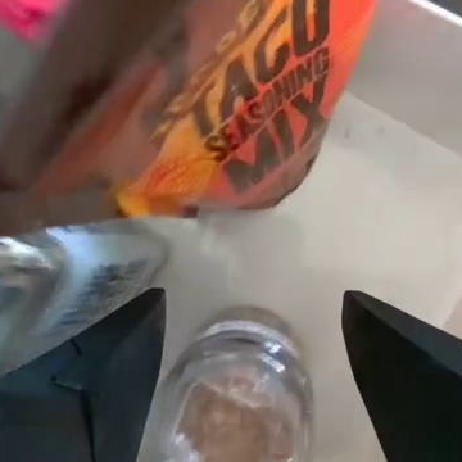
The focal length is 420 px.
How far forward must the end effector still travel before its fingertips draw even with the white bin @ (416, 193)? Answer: 4.9 cm
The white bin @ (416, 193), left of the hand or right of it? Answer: Right
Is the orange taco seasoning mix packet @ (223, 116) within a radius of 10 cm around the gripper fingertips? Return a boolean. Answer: True
